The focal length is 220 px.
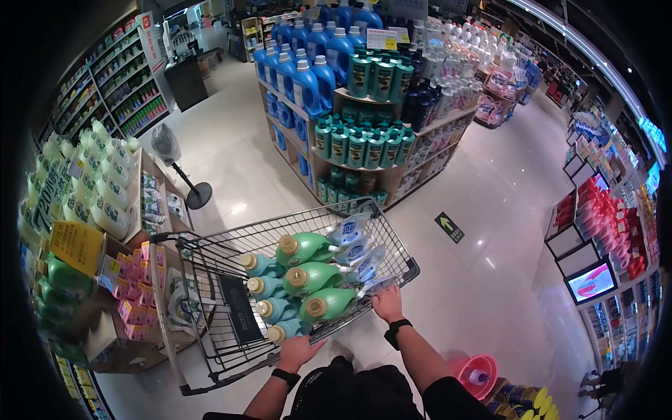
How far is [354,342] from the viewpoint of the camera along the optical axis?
1.323 meters

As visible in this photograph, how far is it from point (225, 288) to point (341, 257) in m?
0.466

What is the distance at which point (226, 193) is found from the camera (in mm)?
1793

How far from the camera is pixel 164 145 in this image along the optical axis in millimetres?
1020

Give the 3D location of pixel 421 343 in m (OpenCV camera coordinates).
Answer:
(0.171, 0.283, 0.409)

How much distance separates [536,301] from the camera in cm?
136.1

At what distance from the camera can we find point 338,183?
1.431m

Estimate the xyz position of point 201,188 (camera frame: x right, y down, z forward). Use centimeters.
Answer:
(-135.9, -28.6, 167.2)

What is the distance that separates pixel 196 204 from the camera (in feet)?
5.351

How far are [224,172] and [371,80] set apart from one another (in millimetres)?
1778

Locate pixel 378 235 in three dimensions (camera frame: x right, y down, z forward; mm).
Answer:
(138, 74, 914)

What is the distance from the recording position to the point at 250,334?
0.651 meters

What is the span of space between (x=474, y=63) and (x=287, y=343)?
6.627ft

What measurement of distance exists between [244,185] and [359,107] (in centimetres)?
132.7

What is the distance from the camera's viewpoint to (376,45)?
0.714 meters

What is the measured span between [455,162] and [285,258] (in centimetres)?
205.1

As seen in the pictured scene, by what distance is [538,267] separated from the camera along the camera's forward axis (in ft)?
5.099
